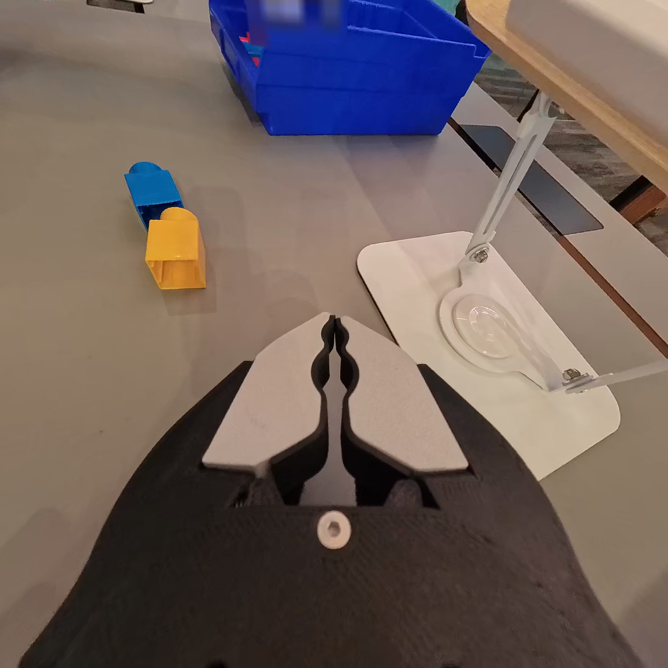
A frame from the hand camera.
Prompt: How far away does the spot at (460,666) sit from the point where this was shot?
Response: ~1.5 in

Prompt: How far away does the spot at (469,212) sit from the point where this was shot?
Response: ~13.4 in

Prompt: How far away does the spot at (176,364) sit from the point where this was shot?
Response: ~7.2 in

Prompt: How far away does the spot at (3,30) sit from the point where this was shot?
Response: ~12.8 in

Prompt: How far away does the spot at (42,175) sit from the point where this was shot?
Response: ~9.3 in

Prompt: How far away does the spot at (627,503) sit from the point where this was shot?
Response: ~7.9 in

